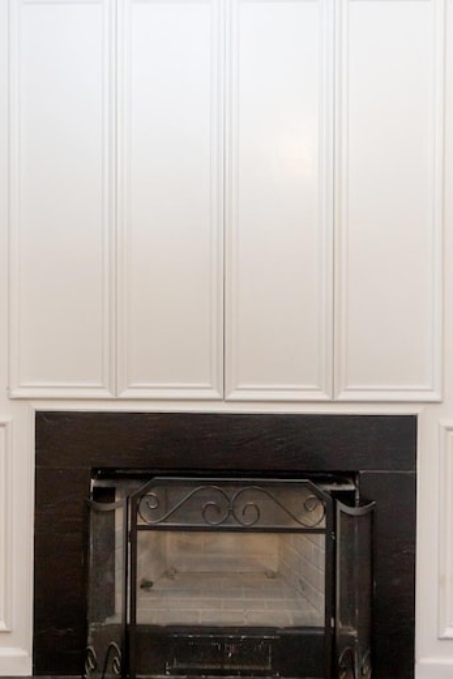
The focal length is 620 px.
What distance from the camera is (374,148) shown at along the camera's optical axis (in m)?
2.12

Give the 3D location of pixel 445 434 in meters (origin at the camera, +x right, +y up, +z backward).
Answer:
(0.77, -0.33, -2.18)

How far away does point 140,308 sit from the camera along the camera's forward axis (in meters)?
2.16

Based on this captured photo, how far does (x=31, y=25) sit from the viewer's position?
7.04 feet

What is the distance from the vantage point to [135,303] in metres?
2.16

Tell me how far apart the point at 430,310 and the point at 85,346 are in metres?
1.22

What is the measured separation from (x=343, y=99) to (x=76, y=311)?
47.1 inches

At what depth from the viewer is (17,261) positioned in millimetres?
2185

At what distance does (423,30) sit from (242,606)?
207 cm

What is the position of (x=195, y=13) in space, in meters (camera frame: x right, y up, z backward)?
(-0.11, 1.15, -2.12)

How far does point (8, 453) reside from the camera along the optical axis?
87.9 inches

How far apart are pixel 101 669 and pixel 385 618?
99cm

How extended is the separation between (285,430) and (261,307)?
435mm

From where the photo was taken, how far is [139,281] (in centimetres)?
216

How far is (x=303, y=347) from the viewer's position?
2.16 meters

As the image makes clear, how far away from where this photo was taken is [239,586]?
2.11 m

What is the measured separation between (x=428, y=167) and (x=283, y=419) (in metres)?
1.01

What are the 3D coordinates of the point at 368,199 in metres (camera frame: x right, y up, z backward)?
(0.50, 0.49, -2.13)
